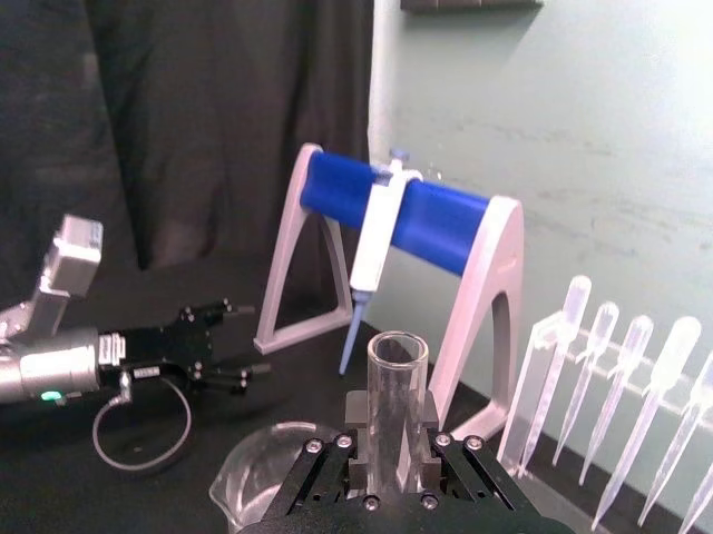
camera depth of point (203, 70) (cm): 74
dist the tube at (398, 414) to point (485, 406) (cm): 44
sensor-to-tube at (398, 414) distance (cm): 14
distance from camera to point (26, 140) (cm): 62
point (26, 140) to point (184, 203) dist (cm): 25
point (109, 371) distance from lens (cm): 38
